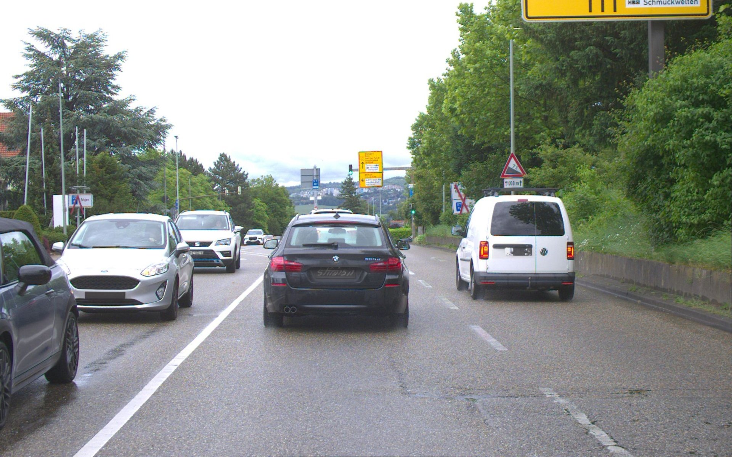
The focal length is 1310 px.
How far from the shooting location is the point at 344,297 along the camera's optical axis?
15.3 metres

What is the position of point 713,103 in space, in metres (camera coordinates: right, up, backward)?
(5.60, 1.92, -20.88)

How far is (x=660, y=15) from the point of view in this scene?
24.7 meters

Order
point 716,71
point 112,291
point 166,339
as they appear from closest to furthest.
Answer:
point 166,339 → point 112,291 → point 716,71

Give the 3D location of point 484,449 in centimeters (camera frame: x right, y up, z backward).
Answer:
(76, -140, -819)

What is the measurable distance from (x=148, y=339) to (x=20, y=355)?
520 centimetres

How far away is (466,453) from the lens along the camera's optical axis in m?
7.98

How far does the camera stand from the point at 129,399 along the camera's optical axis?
10.0m

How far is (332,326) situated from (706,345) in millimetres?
4498

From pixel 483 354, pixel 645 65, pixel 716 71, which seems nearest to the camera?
pixel 483 354

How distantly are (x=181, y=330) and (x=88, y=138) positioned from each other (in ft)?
204

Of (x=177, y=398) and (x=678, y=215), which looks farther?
(x=678, y=215)

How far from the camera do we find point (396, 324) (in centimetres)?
1652

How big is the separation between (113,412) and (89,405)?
0.31 metres

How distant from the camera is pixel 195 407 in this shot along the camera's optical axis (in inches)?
385

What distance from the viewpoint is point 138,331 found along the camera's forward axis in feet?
51.2

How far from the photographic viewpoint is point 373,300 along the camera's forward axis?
50.4 ft

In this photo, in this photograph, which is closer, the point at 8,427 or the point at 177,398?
the point at 8,427

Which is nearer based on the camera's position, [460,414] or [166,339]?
[460,414]

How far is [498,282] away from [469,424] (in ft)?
39.7

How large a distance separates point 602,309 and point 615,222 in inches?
522

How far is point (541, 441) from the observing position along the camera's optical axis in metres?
8.52

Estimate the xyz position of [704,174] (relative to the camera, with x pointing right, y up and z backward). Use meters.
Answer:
(5.44, 0.78, -20.85)
